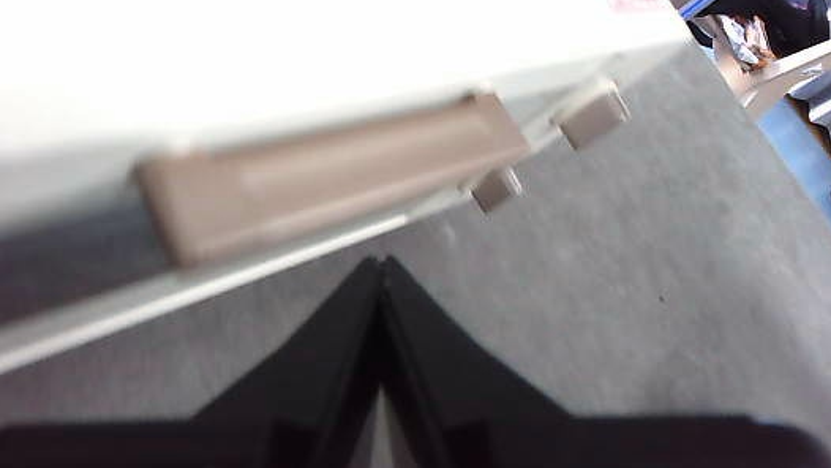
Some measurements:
Lateral offset, tool tip to the handle located at (x=337, y=173)? Roughly is fine. Spell it out.
twelve millimetres left

How far forward is the handle located at (x=337, y=173), measured from the fingertips along where the gripper points? Roughly is fine. Spell it out.
seventy-five millimetres

